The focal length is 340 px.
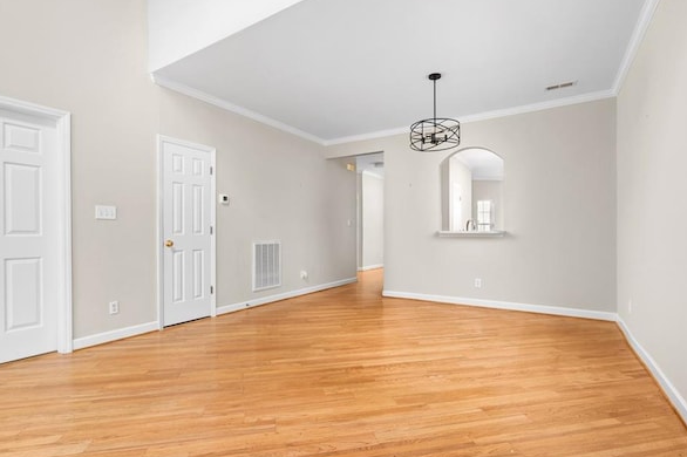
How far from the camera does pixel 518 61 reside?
3277 mm

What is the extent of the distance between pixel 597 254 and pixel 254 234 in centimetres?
433

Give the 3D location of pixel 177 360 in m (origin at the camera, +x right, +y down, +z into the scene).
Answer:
(-1.35, 1.07, 2.70)

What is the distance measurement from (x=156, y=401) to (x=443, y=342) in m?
2.38

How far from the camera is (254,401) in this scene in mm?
2042

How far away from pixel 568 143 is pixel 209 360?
15.3ft

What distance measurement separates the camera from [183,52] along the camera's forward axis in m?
3.15

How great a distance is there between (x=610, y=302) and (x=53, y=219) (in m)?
5.79

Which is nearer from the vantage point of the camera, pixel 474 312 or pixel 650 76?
pixel 650 76

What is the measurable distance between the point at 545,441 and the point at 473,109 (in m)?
4.00

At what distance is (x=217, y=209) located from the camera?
4202mm

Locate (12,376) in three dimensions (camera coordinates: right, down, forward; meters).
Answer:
(-2.38, 1.07, 2.36)

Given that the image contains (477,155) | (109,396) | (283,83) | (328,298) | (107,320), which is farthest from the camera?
(477,155)

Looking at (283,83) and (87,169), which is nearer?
(87,169)

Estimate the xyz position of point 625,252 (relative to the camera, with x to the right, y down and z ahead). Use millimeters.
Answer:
(2837, 244, 3444)

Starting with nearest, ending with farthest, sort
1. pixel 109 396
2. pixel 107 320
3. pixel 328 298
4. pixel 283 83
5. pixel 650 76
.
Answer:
pixel 109 396, pixel 650 76, pixel 107 320, pixel 283 83, pixel 328 298

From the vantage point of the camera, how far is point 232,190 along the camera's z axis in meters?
4.41

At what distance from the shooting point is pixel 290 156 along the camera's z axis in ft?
17.7

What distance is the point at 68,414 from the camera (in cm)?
188

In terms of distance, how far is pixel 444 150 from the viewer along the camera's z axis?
4920 mm

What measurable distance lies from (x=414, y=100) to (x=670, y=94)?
2.48m

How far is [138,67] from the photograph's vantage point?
3.39m

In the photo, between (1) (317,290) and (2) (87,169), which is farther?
(1) (317,290)
